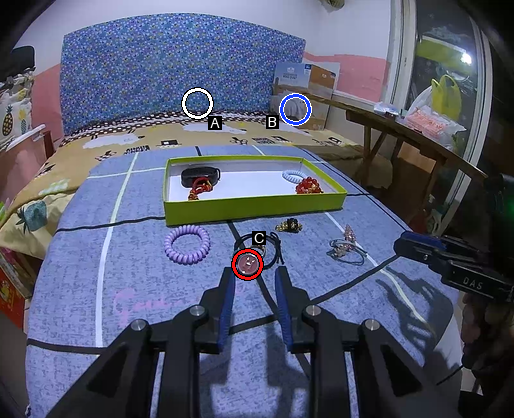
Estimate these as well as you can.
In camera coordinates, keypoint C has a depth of 18.6 cm.
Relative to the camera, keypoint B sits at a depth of 132.8 cm.
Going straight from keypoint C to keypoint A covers 145.8 cm.
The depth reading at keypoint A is 128.8 cm.
